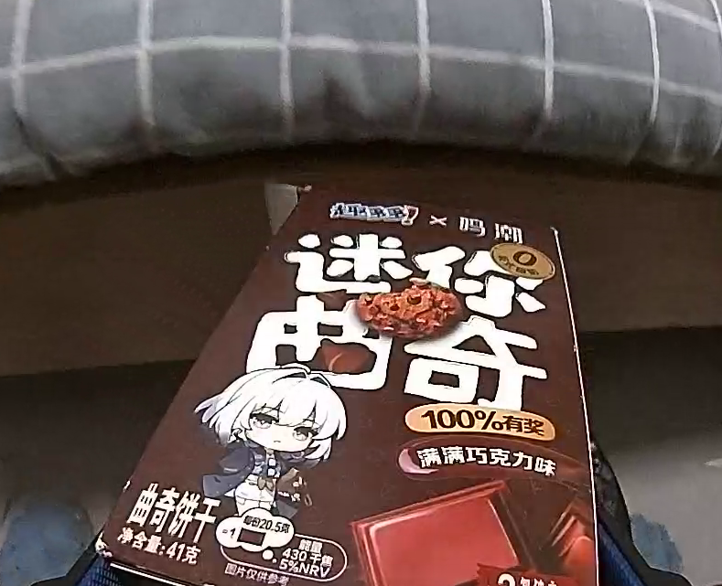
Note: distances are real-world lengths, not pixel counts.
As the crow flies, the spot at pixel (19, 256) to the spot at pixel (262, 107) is 16 centimetres.
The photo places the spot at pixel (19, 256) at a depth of 24 centimetres.
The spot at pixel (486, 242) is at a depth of 18 centimetres.
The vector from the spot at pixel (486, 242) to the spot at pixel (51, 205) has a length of 18 centimetres.
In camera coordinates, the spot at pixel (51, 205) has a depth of 22 centimetres.
